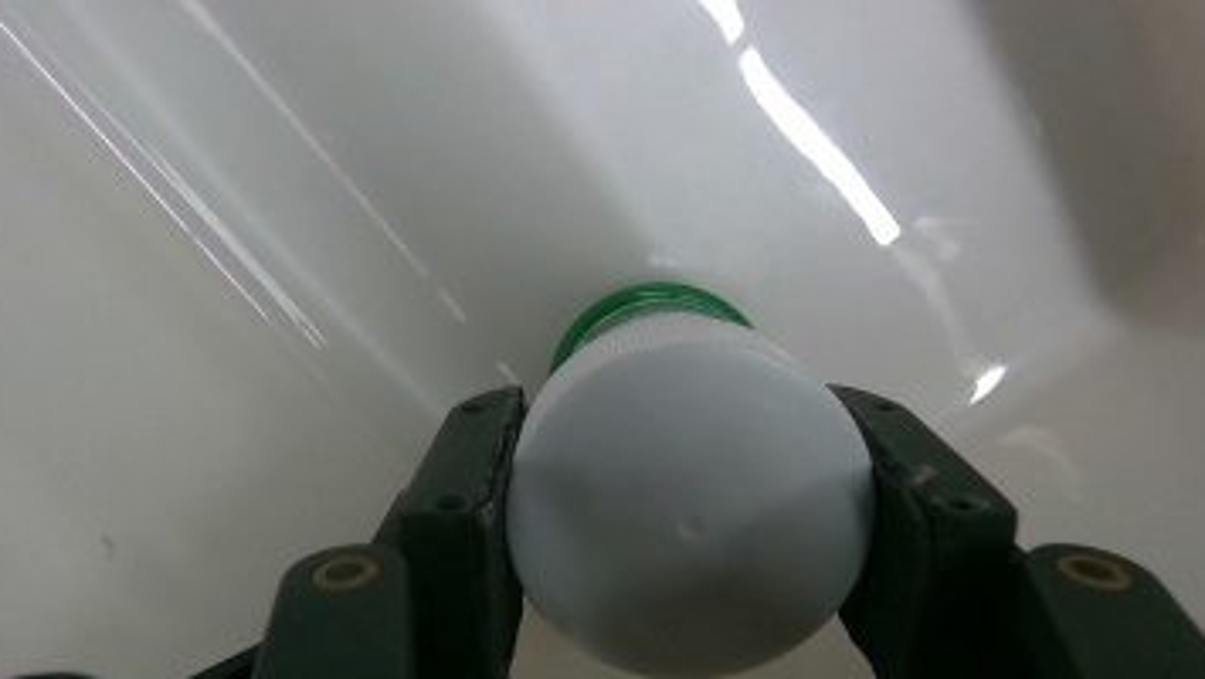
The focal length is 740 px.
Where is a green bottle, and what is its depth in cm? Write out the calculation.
Location: (683, 507)
Edges: (587, 651), (779, 350)
Size in the image = sqrt((779 - 587)^2 + (651 - 350)^2) = 357 px
Physical size ≈ 4.0 cm
Distance = focal length * physical size / size in the image = 740 * 4.0 / 357 = 8.3 cm
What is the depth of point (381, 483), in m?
0.14
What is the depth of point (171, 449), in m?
0.14
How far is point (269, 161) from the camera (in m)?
0.12
